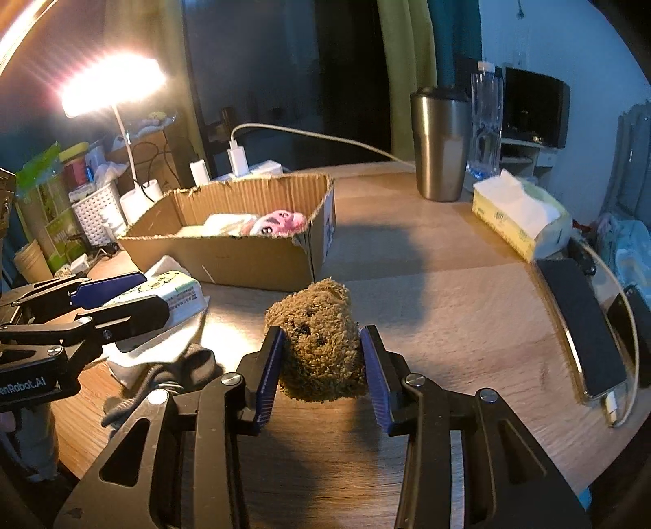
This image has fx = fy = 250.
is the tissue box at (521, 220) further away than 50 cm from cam No.
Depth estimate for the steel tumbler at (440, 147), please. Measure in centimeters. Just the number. 27.7
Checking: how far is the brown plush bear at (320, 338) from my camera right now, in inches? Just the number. 4.6
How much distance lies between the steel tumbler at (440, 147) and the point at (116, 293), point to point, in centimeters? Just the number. 37.3
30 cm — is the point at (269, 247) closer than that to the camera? Yes.
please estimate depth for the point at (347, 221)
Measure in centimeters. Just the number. 31.3
